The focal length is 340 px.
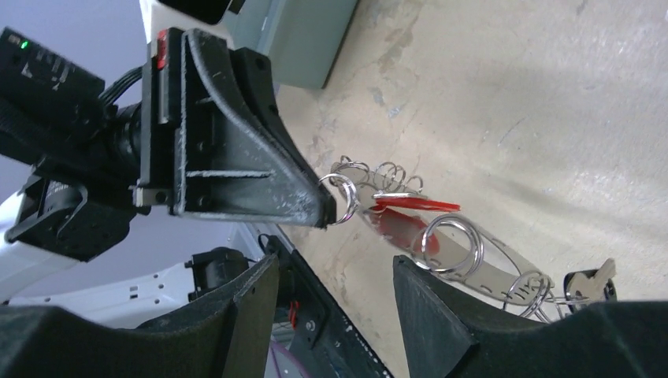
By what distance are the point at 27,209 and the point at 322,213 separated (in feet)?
0.83

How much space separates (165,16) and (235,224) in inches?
23.24

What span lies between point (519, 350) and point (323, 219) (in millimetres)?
112

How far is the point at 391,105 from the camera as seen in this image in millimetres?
401

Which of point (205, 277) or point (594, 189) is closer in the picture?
point (594, 189)

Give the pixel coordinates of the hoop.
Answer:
(503, 264)

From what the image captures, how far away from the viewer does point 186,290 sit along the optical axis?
418 mm

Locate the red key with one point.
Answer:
(421, 204)

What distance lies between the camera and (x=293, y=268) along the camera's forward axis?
522 mm

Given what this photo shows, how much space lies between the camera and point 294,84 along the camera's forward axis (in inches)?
19.26

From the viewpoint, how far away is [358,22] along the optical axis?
0.47m

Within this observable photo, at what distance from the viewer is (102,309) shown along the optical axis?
1.253 ft

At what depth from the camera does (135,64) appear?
552 millimetres

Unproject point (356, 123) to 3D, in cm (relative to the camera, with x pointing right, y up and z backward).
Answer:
(2.1, 9.3, -45.0)

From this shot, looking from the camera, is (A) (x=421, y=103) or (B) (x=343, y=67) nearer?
(A) (x=421, y=103)

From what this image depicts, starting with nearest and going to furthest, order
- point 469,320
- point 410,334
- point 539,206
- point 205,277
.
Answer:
1. point 469,320
2. point 410,334
3. point 539,206
4. point 205,277

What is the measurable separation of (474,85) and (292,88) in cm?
36.7

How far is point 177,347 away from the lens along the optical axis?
2.18 inches

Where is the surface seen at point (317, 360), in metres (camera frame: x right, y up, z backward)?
(-0.030, -0.224, -0.457)
